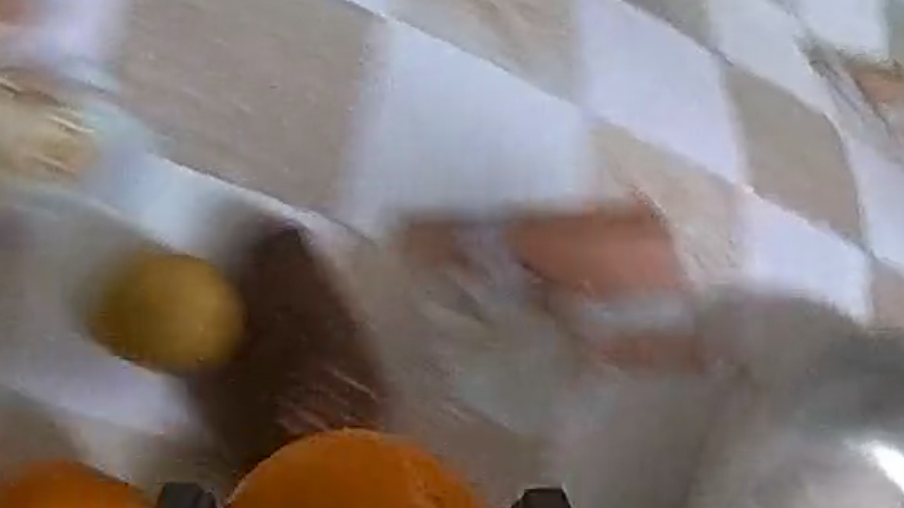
> So the gripper opens to 4 centimeters. Is the yellow fruit at (x=171, y=315) too wide for it? Write 1 for yes and 0 for no.
0
> Keeping the camera still, which direction would the yellow fruit at (x=171, y=315) have to move to be centred left-to-right in the image? Answer left or right.
right
